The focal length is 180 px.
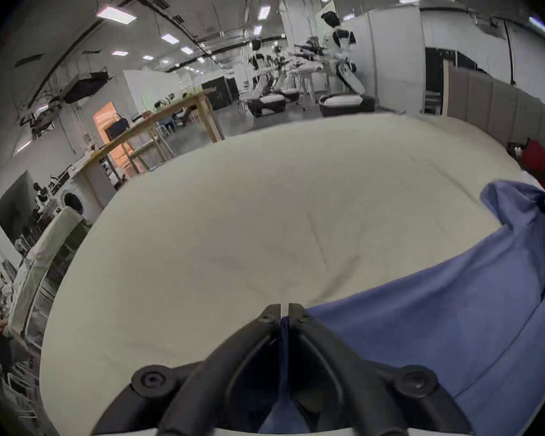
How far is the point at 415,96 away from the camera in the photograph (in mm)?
1627

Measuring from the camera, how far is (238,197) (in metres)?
0.39

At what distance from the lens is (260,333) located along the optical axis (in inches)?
3.12

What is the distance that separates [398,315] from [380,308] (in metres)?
0.02

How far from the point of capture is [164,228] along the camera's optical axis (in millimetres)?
377

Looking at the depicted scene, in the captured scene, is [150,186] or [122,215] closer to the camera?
[122,215]

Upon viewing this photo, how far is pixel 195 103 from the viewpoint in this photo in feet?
3.96

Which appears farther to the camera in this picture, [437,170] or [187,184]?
[187,184]

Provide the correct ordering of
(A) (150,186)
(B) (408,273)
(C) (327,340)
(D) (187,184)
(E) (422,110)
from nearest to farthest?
1. (C) (327,340)
2. (B) (408,273)
3. (D) (187,184)
4. (A) (150,186)
5. (E) (422,110)

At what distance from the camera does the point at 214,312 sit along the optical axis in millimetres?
206

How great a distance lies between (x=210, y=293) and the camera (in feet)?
0.75

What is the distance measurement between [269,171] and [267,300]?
1.048 ft

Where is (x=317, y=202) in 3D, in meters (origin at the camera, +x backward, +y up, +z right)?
(-0.318, 0.028, 0.080)

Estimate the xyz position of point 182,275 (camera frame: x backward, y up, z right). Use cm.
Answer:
(-26.3, -9.1, -14.7)

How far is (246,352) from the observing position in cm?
6.8

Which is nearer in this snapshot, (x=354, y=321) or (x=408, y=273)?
(x=354, y=321)

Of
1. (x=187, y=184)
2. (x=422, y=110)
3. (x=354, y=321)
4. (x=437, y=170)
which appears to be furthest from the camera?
(x=422, y=110)

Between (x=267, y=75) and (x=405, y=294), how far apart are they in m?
3.69

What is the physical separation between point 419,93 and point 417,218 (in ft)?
8.99

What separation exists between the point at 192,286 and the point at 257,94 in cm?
359.9

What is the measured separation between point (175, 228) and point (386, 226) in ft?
1.33

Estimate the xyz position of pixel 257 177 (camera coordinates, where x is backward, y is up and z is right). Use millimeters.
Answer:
(-435, 97, -37)

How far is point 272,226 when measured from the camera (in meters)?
0.30
